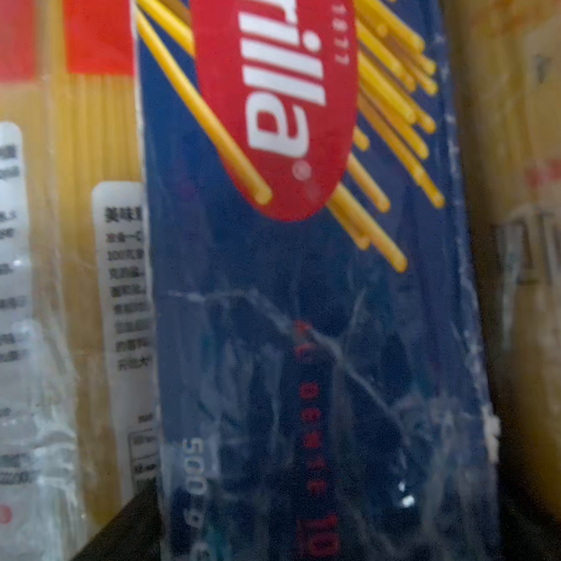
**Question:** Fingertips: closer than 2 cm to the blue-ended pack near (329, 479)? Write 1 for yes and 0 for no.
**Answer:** 0

